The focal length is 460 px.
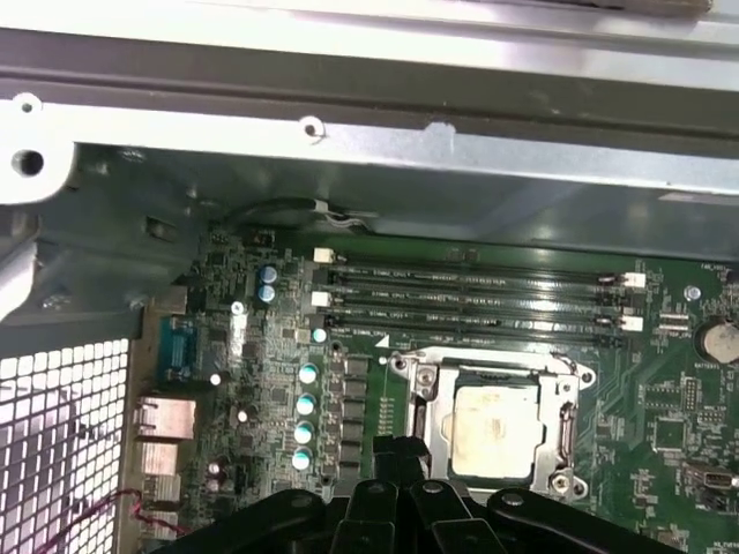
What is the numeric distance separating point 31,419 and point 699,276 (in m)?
0.289

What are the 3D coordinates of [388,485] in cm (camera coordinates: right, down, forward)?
(0.6, 5.2, 11.6)

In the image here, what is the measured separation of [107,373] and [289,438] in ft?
0.294

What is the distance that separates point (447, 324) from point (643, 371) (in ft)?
0.337

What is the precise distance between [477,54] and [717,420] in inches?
9.12

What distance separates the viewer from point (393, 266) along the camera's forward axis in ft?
0.746

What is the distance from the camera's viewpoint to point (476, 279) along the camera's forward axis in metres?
0.228

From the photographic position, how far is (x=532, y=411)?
220mm

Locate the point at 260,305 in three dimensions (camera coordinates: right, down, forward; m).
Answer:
(-0.053, 0.011, 0.227)

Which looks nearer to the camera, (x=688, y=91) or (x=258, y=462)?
(x=688, y=91)

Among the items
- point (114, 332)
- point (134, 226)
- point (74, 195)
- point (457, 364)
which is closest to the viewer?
point (74, 195)

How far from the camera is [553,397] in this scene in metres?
0.221

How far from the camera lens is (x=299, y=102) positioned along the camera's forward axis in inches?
3.18

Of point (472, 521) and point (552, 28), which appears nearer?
point (472, 521)

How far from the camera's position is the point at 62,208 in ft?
0.326

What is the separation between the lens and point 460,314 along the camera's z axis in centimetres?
22.7

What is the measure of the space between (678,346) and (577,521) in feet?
0.568

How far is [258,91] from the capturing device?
0.262 feet

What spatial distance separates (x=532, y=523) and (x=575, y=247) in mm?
153

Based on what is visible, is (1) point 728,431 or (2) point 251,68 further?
(1) point 728,431

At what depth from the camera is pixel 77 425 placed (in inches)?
6.21

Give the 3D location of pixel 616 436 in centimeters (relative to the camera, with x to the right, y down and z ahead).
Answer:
(12.5, 7.8, 22.8)

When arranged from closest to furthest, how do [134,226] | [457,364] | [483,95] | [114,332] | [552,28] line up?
1. [483,95]
2. [134,226]
3. [114,332]
4. [457,364]
5. [552,28]
